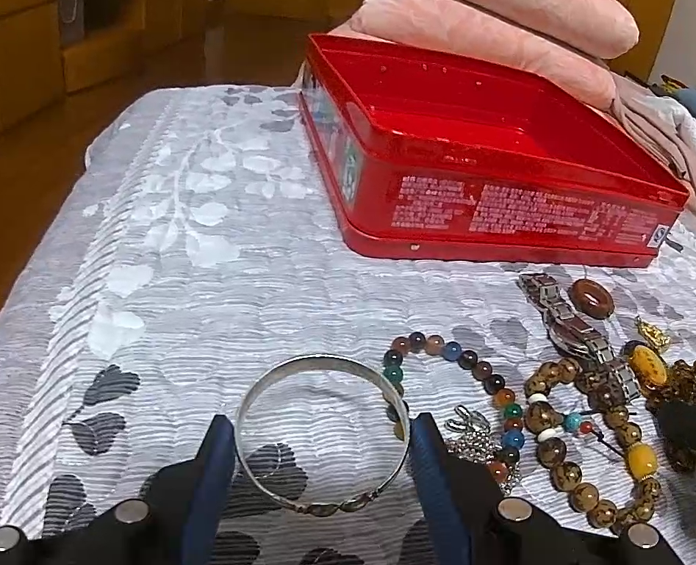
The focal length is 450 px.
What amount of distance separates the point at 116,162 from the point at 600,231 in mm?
316

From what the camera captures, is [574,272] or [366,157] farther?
[574,272]

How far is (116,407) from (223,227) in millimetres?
115

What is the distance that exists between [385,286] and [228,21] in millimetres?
3464

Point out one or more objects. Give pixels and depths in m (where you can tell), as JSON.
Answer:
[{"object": "large-bead bracelet", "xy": [594, 440]}, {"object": "silver bangle", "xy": [323, 440]}, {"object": "red tin", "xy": [499, 175], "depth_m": 0.209}, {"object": "bed", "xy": [176, 264], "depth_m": 0.201}, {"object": "multicoloured bead bracelet", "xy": [462, 374]}]

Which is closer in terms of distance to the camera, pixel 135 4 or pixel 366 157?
pixel 366 157

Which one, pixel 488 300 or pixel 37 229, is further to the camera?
pixel 37 229

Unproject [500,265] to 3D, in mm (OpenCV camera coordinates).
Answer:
(88, -10, 250)

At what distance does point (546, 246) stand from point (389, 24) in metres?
0.828

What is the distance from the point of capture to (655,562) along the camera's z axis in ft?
0.169

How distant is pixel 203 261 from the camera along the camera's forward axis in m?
0.207

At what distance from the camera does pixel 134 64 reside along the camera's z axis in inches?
69.53

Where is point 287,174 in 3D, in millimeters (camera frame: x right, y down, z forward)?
(-38, -69, 282)

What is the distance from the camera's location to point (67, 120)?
4.403 feet

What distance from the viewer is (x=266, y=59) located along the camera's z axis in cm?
218.6

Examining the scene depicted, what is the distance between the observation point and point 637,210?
0.804 feet

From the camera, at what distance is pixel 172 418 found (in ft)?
0.472

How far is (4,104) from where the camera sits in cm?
113.2
